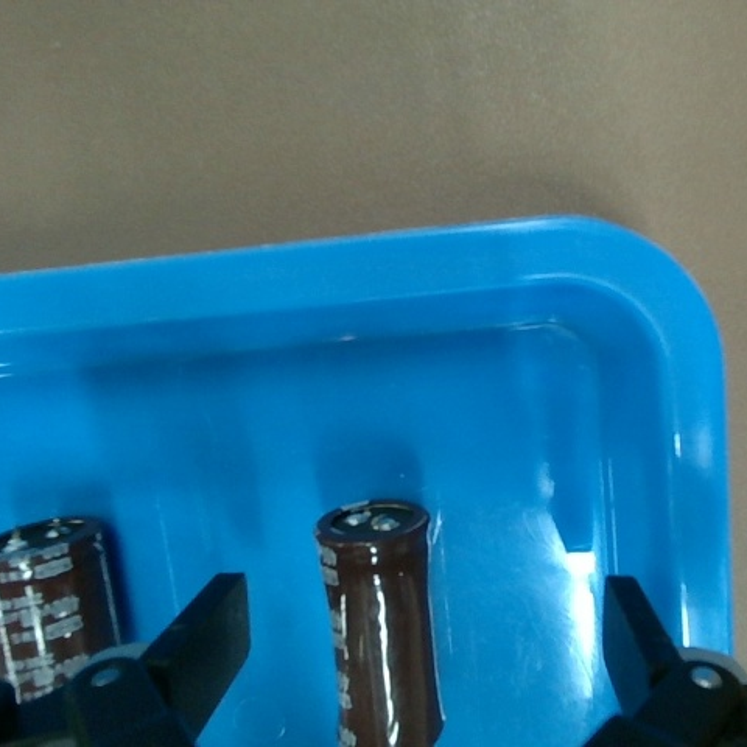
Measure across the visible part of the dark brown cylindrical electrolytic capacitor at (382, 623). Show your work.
Actual span: about 2.4 cm
Edges: (333, 627), (431, 621)
Apparent span = sqrt((431 - 333)^2 + (627 - 621)^2) = 98 px
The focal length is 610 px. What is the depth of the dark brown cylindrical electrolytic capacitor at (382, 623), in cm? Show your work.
Distance from the camera = focal length * actual span / apparent span = 610 * 2.4 / 98 = 14.9 cm
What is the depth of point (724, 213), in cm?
15.8
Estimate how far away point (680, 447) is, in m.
0.136
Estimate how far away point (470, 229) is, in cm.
12.9
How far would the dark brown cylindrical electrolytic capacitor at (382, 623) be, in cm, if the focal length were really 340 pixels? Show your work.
Distance from the camera = focal length * actual span / apparent span = 340 * 2.4 / 98 = 8.3 cm
